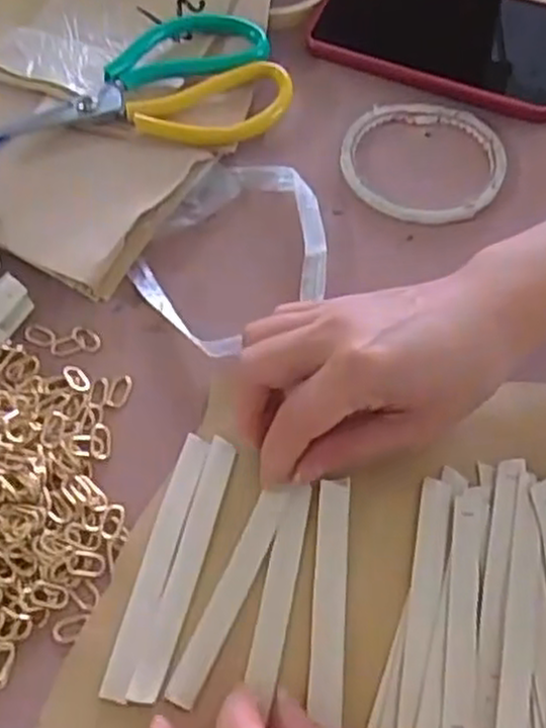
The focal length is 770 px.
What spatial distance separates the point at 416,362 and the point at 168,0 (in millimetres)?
334

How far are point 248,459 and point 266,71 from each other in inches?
9.60

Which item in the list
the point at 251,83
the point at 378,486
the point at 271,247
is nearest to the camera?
the point at 378,486

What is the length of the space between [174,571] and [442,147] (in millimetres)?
284

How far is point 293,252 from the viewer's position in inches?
16.32

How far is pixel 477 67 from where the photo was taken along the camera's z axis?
41.76 inches

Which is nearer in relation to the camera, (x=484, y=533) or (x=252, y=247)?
(x=484, y=533)

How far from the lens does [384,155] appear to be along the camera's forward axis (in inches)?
17.78

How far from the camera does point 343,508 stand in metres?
0.36

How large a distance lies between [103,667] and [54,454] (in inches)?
3.84

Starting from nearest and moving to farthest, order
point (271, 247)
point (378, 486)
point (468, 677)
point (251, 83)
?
point (468, 677), point (378, 486), point (271, 247), point (251, 83)

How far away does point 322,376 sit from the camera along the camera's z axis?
0.33 metres

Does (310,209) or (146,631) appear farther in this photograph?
(310,209)

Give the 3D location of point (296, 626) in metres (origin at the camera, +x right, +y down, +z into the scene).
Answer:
(0.010, 0.112, 0.341)

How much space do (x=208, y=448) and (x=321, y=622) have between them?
0.09 m

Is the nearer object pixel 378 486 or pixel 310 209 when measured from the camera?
pixel 378 486

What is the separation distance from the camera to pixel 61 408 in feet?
1.26

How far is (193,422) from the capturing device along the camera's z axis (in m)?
0.38

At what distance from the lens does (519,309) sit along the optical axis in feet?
1.08

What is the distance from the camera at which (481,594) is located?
0.34m

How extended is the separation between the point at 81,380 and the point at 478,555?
208 mm

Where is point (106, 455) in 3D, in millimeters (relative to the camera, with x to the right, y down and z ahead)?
(-81, 44, 378)

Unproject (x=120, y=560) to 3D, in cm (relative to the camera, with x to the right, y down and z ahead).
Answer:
(-6.9, 8.8, 35.6)
